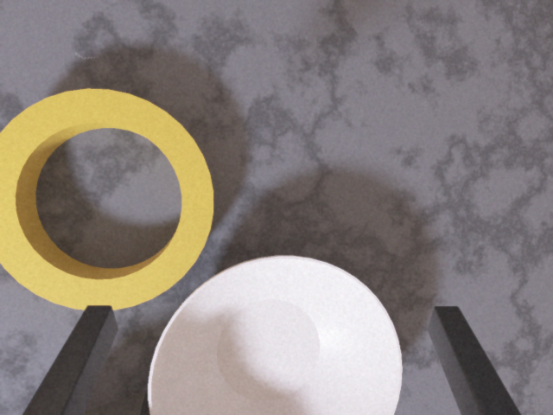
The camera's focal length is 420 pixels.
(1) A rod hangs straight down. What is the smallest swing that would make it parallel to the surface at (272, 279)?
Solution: 50 deg
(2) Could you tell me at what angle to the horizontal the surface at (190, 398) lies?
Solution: 44 deg
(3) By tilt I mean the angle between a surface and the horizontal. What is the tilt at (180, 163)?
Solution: 0 deg
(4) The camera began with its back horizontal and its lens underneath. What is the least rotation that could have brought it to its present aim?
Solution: 11 deg
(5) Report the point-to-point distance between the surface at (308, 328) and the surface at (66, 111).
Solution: 7 inches
